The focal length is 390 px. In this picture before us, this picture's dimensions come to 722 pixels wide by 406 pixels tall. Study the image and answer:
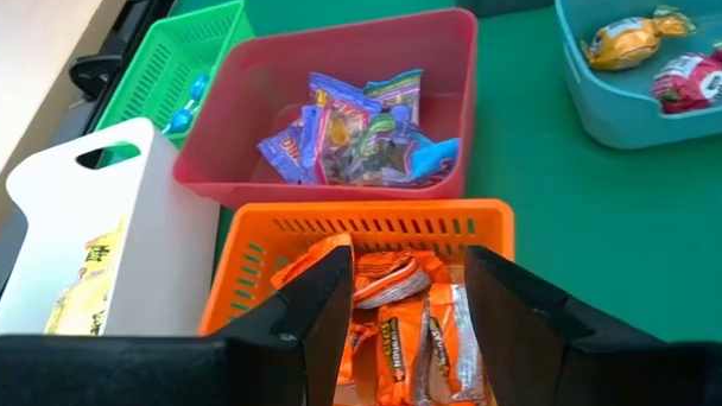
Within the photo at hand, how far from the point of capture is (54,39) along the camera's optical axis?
54.2 centimetres

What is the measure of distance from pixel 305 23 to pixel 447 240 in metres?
0.295

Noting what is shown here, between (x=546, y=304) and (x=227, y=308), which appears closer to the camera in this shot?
(x=546, y=304)

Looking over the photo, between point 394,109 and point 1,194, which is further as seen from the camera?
point 1,194

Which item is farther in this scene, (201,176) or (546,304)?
(201,176)

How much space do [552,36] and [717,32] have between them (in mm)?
93

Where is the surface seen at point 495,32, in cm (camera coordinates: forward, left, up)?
(29.8, -10.6, 13.3)

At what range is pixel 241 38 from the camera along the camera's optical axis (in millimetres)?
337

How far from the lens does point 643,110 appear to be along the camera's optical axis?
179mm

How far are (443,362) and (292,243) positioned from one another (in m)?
0.113

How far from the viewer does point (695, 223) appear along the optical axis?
0.192m

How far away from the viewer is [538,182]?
231mm

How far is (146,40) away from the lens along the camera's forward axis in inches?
14.45

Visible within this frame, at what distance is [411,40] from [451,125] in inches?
2.46

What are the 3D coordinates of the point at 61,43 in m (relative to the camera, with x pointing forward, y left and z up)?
(0.529, 0.411, 0.219)

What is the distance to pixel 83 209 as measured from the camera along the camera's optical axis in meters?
0.313

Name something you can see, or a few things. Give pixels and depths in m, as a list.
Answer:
- red bin (341,94): 0.290 m
- orange-wrapped sweets (399,331): 0.198 m
- orange bin (375,224): 0.207 m
- teal bin (648,81): 0.230 m

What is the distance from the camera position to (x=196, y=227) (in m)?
0.275
